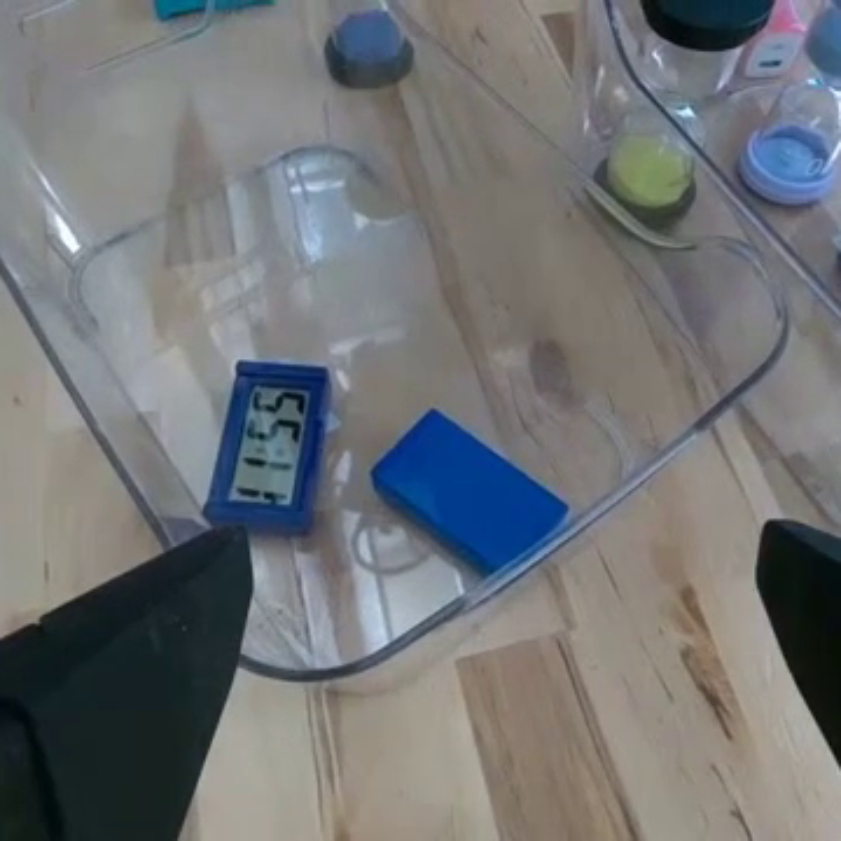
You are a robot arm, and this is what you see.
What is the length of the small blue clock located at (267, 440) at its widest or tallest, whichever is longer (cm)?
6 cm

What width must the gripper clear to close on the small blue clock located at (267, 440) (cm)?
4 cm

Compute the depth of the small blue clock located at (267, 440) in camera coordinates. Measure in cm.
27 cm

